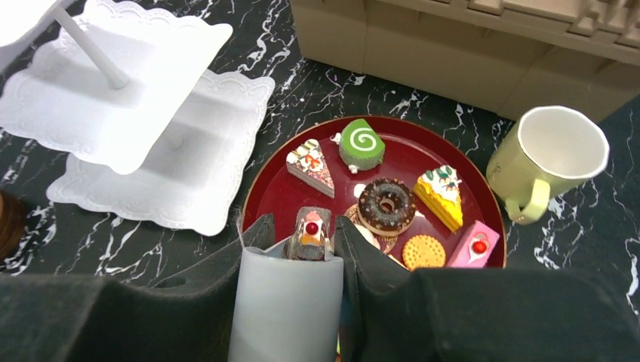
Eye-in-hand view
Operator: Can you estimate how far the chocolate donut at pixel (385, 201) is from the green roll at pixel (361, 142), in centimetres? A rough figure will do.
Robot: Around 8 cm, point to point.
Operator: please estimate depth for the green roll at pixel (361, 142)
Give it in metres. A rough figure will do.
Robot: 0.41 m from the camera.
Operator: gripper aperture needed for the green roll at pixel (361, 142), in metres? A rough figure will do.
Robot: That'd be about 0.05 m.
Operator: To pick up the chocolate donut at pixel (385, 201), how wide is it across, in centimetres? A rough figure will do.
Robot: 7 cm, roughly.
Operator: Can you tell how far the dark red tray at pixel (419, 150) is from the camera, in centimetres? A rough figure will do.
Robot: The depth is 44 cm.
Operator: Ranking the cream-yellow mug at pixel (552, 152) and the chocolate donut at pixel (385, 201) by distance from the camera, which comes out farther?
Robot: The more distant is the chocolate donut.
